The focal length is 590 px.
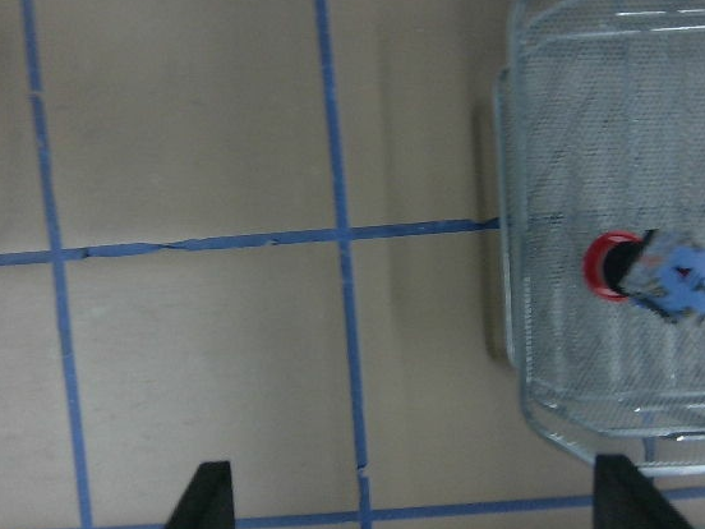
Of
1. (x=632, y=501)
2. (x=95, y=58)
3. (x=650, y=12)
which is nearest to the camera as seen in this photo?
(x=632, y=501)

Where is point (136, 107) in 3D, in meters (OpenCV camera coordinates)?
(-0.177, -0.128, 0.485)

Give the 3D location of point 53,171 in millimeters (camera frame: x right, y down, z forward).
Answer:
(-247, -77, 493)

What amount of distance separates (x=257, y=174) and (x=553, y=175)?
0.786ft

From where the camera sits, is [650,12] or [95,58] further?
[95,58]

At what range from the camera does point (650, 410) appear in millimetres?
477

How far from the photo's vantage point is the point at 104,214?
494 mm

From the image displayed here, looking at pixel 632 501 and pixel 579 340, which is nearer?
pixel 632 501

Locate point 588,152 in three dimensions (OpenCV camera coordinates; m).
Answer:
(0.188, -0.089, 0.463)

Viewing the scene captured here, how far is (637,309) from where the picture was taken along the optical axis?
46.9 centimetres

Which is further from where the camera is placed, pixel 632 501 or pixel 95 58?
pixel 95 58

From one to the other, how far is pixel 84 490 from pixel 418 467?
28.7cm

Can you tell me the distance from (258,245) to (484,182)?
7.60 inches

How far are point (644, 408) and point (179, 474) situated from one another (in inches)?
15.44

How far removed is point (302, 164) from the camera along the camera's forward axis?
48.3 cm

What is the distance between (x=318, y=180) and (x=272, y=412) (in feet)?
0.651

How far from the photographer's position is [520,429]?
496 mm

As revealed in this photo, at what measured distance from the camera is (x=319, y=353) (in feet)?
1.632

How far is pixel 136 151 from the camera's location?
48.8 cm

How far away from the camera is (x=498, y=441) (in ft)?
1.632

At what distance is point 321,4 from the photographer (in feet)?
1.545

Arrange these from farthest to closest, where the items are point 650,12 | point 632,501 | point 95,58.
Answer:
point 95,58, point 650,12, point 632,501

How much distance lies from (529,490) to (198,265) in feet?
1.106
